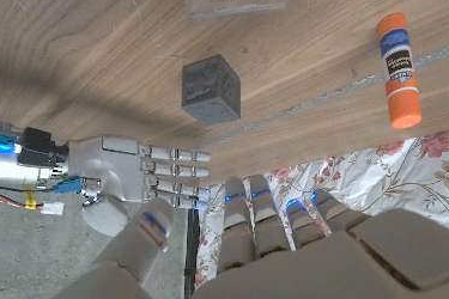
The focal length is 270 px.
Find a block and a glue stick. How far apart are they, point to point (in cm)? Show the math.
Block: pixel (211, 89), depth ≈ 31.5 cm
Glue stick: pixel (398, 53), depth ≈ 25.9 cm
Offset in the image plane ≈ 19.2 cm
Depth offset = 31.5 − 25.9 = 5.6 cm
Straight-line distance = √(offset in the image plane² + depth offset²) = √(19.2² + 5.6²) = 20.0 cm
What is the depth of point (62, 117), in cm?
45.4
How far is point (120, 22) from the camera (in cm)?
27.2
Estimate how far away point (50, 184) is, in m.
0.317
